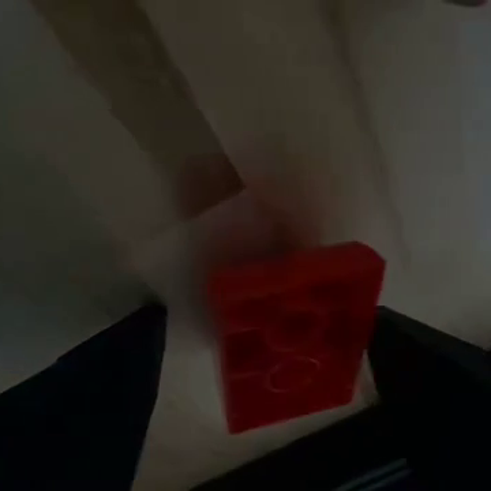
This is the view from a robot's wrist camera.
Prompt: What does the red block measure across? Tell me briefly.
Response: It's about 3.1 cm across.

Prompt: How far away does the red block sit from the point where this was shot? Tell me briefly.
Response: I'd estimate 8.3 cm.

